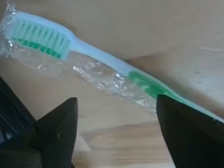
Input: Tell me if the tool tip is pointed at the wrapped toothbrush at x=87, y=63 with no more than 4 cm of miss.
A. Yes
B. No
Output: A
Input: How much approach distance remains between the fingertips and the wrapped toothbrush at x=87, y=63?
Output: 0.015 m.
